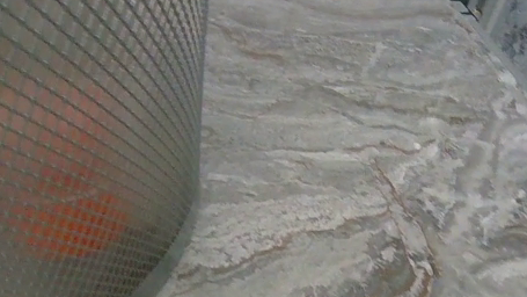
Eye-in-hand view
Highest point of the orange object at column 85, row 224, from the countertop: 7.1 cm
